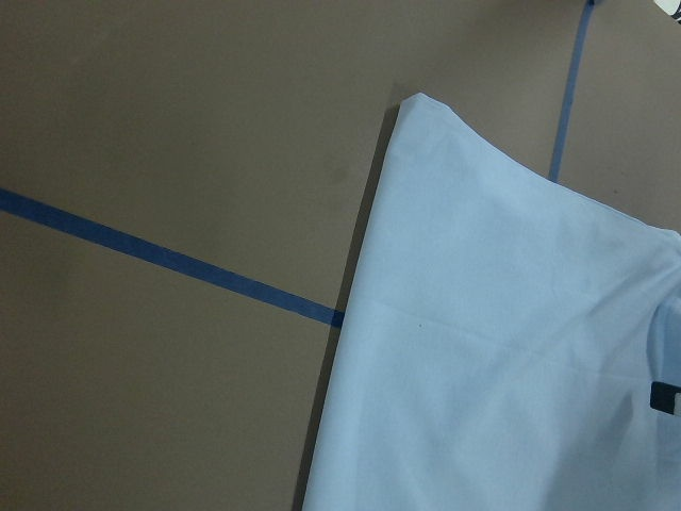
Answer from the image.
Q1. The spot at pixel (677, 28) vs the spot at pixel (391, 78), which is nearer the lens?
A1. the spot at pixel (391, 78)

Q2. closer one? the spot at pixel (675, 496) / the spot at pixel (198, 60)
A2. the spot at pixel (198, 60)

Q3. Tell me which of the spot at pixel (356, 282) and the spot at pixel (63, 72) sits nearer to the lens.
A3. the spot at pixel (63, 72)

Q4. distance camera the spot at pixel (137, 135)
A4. 26.9 centimeters

